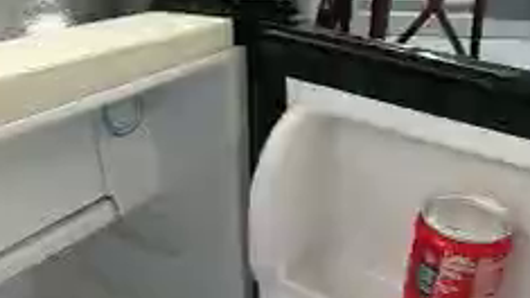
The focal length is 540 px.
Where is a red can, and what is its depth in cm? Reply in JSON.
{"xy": [463, 231], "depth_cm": 29.7}
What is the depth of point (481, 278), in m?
0.301
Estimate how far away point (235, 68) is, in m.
0.382
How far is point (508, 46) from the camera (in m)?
3.612
